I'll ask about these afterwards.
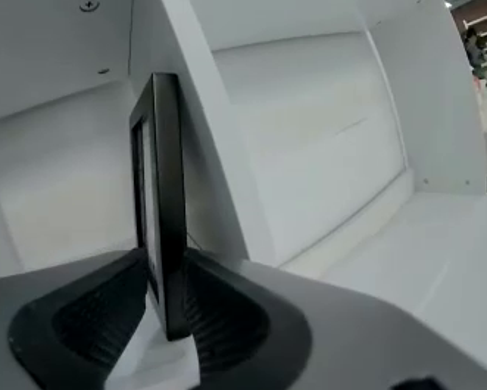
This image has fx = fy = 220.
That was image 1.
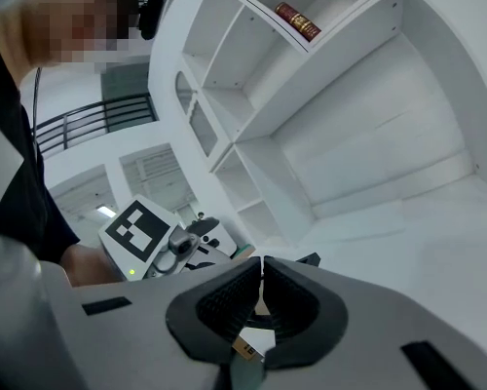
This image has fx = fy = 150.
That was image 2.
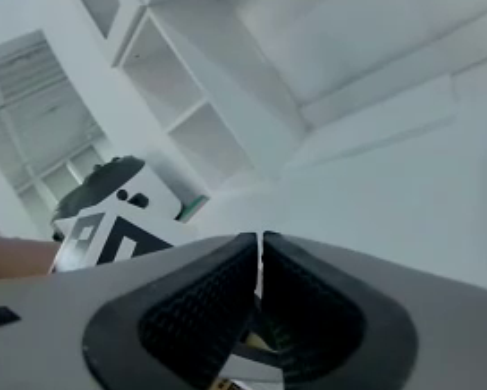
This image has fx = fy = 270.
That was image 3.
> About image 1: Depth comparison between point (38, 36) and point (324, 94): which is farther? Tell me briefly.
I'd go with point (324, 94).
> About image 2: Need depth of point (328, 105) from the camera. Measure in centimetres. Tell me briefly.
Around 45.2 cm.
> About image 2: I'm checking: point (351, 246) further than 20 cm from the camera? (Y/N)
Y
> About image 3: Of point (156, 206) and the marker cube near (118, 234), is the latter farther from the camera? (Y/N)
N
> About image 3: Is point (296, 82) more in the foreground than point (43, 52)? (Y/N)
Y
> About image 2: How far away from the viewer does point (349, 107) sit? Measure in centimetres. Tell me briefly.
Somewhere near 40.1 cm.
